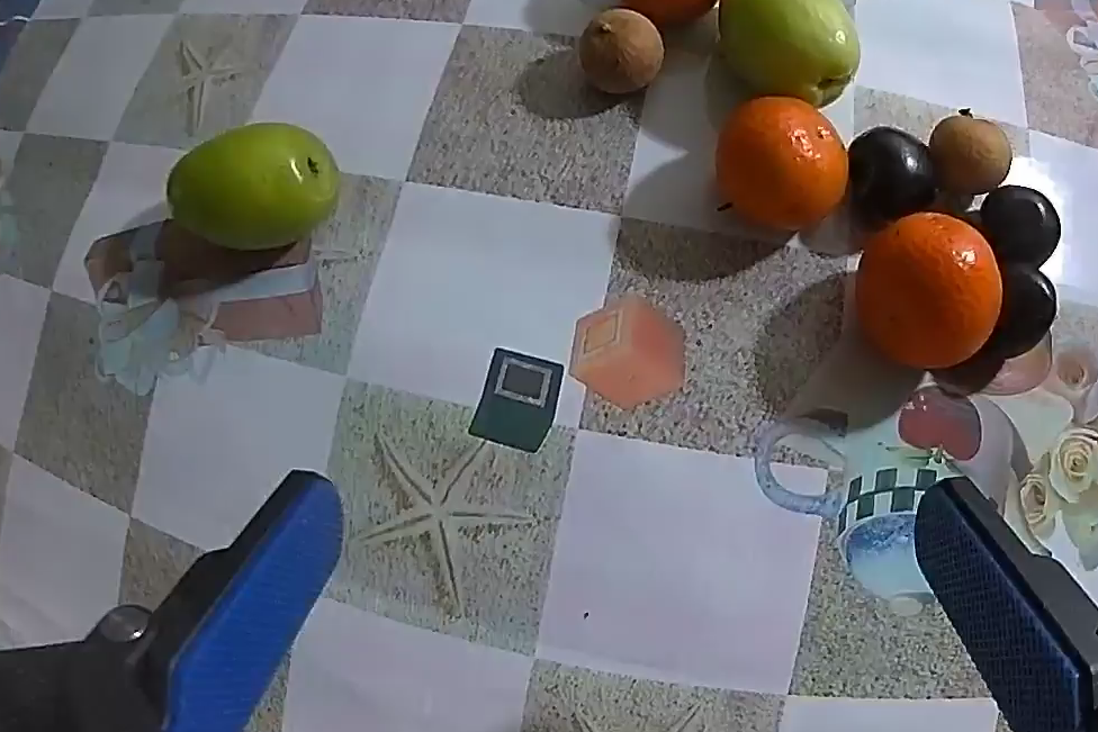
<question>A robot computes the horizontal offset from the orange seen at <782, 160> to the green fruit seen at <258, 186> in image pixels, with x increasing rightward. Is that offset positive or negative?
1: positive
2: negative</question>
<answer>2: negative</answer>
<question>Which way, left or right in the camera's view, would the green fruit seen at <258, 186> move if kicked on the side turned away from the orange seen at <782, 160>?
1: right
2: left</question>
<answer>1: right</answer>
